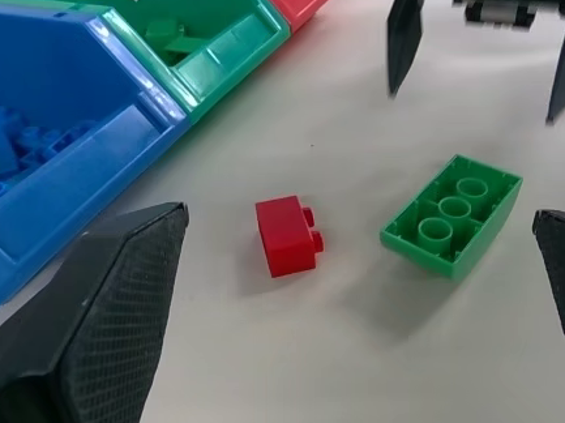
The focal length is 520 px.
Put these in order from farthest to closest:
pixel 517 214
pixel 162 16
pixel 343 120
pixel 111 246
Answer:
pixel 162 16 → pixel 343 120 → pixel 517 214 → pixel 111 246

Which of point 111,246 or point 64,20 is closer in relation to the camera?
point 111,246

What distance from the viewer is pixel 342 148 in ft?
0.914

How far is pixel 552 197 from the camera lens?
0.759 ft

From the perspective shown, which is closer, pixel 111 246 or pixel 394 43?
pixel 111 246

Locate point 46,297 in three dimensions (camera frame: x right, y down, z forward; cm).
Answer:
(-3.0, 1.1, 6.8)

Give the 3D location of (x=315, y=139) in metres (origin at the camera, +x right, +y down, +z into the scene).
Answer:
(0.019, -0.041, 0.288)

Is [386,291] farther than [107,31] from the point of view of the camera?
No

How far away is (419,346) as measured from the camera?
182mm

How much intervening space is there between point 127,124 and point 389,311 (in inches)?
5.60

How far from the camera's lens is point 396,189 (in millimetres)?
248

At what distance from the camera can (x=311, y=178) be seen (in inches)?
10.30

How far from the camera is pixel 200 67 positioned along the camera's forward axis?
0.914 ft

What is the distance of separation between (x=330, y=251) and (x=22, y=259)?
0.392ft

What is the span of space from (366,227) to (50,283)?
176mm

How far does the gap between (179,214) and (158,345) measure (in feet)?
0.078

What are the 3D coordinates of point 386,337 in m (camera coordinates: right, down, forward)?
(0.038, 0.046, 0.187)

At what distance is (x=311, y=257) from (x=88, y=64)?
0.148 metres

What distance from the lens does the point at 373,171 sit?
260mm

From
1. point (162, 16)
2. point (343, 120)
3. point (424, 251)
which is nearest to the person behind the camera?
point (424, 251)

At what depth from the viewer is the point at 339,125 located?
29.6cm

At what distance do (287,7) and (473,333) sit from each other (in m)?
0.248

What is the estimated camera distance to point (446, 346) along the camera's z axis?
18.1cm
